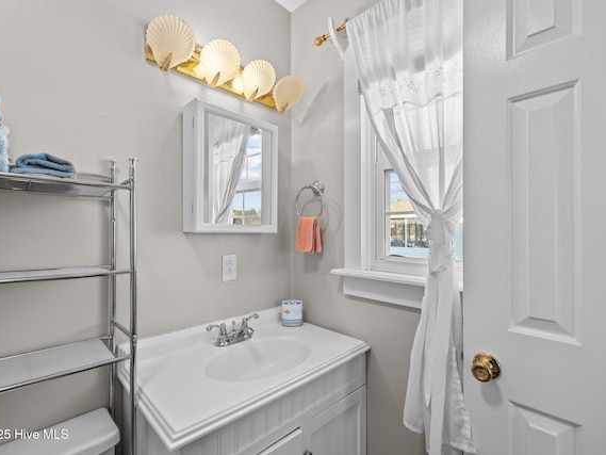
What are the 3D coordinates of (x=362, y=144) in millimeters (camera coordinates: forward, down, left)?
(1465, -408, -294)

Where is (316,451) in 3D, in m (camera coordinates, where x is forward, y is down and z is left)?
(1.15, 0.86, -0.05)

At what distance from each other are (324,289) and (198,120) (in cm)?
102

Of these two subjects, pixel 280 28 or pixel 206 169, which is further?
pixel 280 28

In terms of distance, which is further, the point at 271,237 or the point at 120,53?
the point at 271,237

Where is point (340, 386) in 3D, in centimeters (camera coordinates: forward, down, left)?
(126, 67, -16)

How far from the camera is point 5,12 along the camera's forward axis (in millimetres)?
973

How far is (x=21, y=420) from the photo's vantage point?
974mm

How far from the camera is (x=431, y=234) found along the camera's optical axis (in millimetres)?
1032

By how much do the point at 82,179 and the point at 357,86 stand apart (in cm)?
124

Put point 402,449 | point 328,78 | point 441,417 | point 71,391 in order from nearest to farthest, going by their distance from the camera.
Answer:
1. point 441,417
2. point 71,391
3. point 402,449
4. point 328,78

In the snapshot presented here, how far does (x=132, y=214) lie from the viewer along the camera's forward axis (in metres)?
0.99

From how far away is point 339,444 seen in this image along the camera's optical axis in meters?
1.27

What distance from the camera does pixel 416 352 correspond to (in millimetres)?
1036

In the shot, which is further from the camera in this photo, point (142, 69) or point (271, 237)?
point (271, 237)

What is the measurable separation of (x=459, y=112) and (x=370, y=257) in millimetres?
740

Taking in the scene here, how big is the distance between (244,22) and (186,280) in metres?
1.35

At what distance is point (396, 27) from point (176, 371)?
158cm

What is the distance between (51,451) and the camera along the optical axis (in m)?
0.89

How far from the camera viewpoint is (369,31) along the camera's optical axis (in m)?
1.29

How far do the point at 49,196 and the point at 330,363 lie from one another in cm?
116

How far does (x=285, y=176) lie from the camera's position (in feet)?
5.81

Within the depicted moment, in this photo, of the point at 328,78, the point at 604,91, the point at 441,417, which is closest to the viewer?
the point at 604,91
